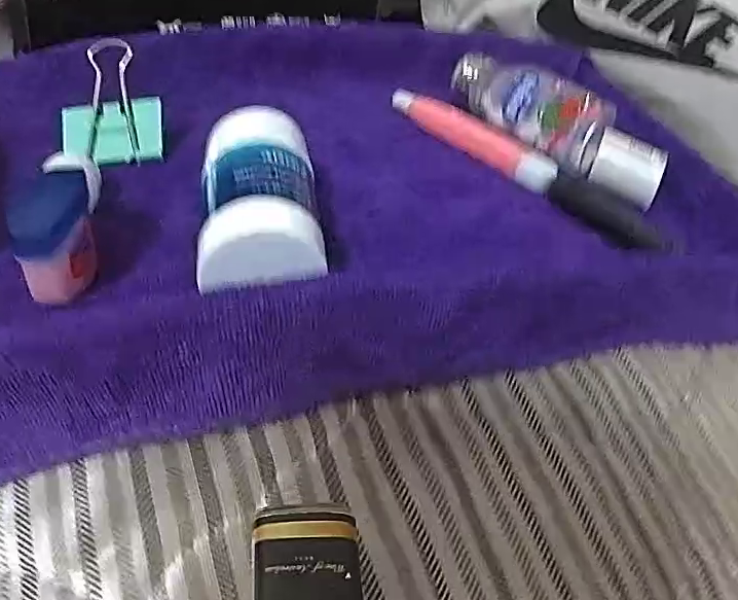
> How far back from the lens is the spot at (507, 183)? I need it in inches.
10.7 inches
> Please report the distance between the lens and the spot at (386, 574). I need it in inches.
5.3 inches
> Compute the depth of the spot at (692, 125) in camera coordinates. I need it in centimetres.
34.3 centimetres
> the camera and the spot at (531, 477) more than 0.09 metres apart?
yep
